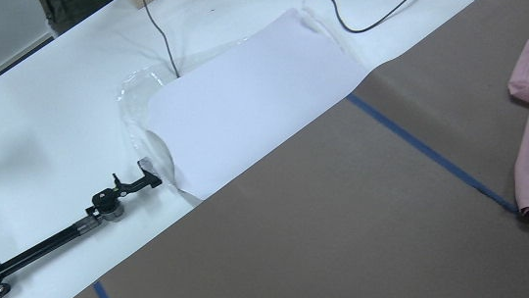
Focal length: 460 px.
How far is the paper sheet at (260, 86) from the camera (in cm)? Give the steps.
Actual size: about 34.0 cm
Endpoints: (170, 153), (328, 38)
Apparent size = sqrt((328 - 170)^2 + (153 - 38)^2) = 195 px
Distance from the camera = focal length * actual size / apparent size = 460 * 34.0 / 195 = 80.2 cm
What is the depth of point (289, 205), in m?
0.541
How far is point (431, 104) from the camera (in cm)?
56.0
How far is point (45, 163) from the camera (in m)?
0.838
